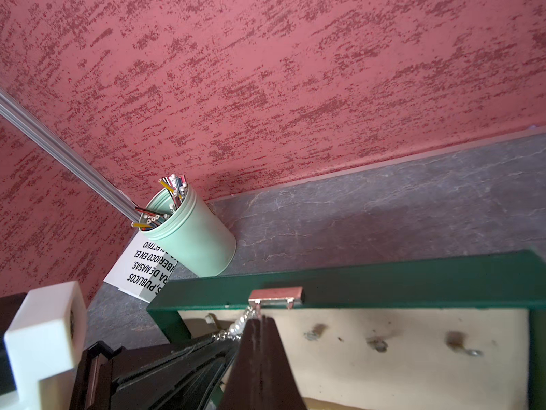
How far is pixel x=249, y=285 from where the picture was taken in inches? Answer: 6 inches
Looking at this photo, is pixel x=303, y=182 or pixel x=84, y=356 farther from where the picture was taken? Answer: pixel x=303, y=182
Which is the closer of the two, pixel x=42, y=92 or pixel x=145, y=45? Answer: pixel x=145, y=45
I'd like the distance from the camera to pixel x=83, y=75. Measure in inches. Answer: 17 inches
depth from camera for pixel x=248, y=211
Measure in inches. Answer: 21 inches
